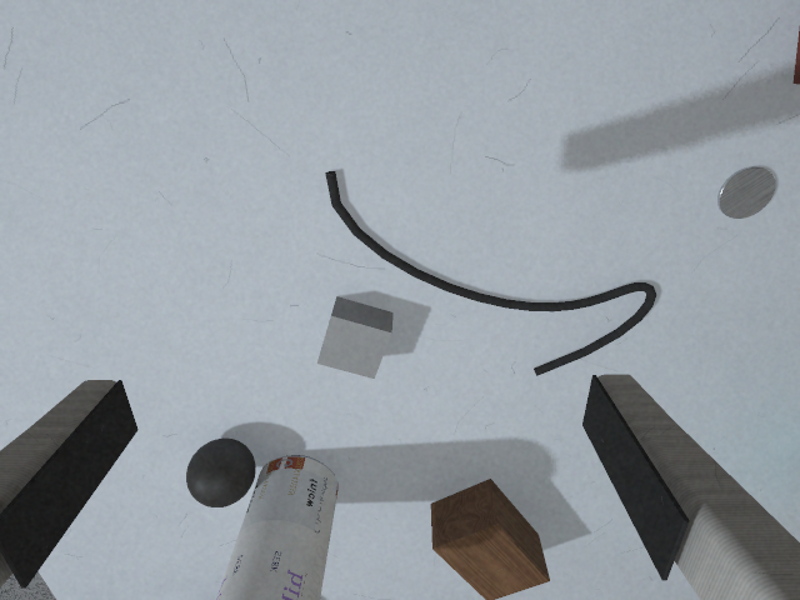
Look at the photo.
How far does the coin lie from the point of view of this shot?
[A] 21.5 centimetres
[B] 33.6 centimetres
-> A
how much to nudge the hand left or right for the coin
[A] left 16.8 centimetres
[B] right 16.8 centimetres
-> B
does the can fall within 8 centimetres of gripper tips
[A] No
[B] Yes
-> A
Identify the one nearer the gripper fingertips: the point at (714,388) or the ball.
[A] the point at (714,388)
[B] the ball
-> B
